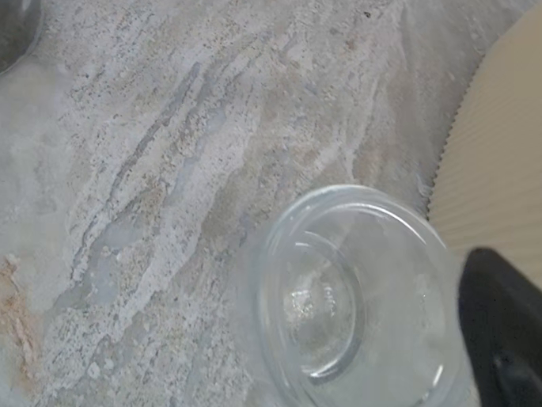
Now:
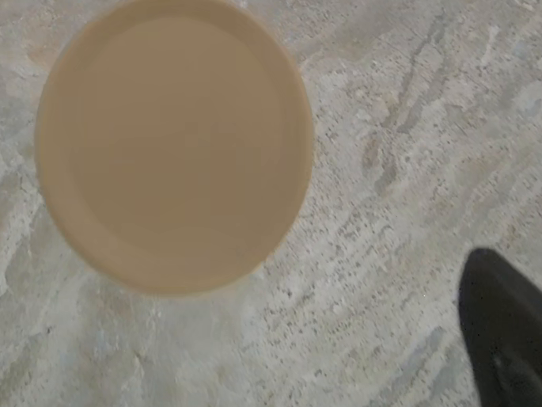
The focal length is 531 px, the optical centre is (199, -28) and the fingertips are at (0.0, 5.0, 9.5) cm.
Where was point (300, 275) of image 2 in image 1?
[93, 62]
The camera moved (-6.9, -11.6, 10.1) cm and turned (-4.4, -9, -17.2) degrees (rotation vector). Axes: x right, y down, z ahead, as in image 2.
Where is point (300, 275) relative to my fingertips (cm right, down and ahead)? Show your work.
Match in image 1: (93, 62)
Lens distortion: small
Without the rotation = (93, 62) rotated by (4.4, 9, 17.2) degrees = (162, -2)
Shift in y = -2 - 275 = -277 px
Pixels from centre = -2 - (-28) = 26 px
Depth = (focal length * move down - pixels from centre * move ahead) / shift = (531 * (-11.6) - 26 * 10.1) / (-277) = (-6159.6 - 262.6) / (-277) = -6422.2 / (-277) = 23.2 cm
Right of the camera ~ 4.4 cm
Down from the camera ~ 12.3 cm
Offset = (right, down, depth) - fingertips = (4.4, 12.3, 23.2) - (0.0, 5.0, 9.5) = (4.4, 7.3, 13.7) cm
Between the fingers? no
